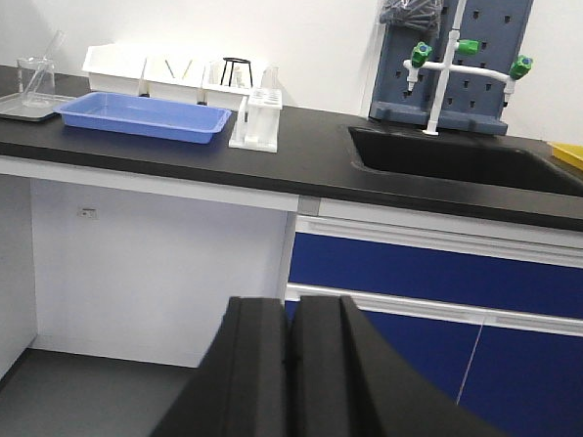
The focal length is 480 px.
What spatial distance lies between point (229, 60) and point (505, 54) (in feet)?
2.66

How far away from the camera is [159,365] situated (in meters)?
1.46

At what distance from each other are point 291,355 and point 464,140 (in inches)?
55.23

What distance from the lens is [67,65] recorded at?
4.933ft

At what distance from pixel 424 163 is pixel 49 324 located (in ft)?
3.79

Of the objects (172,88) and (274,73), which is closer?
(172,88)

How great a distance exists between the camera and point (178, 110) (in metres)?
1.17

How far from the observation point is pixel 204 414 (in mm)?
74

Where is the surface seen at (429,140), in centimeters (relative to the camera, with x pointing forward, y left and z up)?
(135.2, -38.5, 21.8)

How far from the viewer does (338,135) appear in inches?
48.32

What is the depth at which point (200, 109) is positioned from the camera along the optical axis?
1.17 meters

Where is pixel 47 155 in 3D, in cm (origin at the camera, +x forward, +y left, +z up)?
(82.4, 41.3, 10.6)

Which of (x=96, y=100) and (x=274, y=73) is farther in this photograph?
(x=274, y=73)

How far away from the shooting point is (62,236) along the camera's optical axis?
1.30m

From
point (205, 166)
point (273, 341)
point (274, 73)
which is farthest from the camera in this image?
point (274, 73)

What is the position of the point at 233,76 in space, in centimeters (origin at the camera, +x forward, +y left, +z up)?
(135.7, 16.3, 39.9)

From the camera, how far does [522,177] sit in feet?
4.39

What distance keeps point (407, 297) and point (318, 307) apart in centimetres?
87.7

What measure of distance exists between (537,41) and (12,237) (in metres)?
1.57

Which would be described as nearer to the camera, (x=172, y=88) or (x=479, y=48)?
(x=172, y=88)

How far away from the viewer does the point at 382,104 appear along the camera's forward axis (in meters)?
1.47

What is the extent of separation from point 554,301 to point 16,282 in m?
1.25

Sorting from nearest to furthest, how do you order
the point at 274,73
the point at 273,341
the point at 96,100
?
the point at 273,341 < the point at 96,100 < the point at 274,73
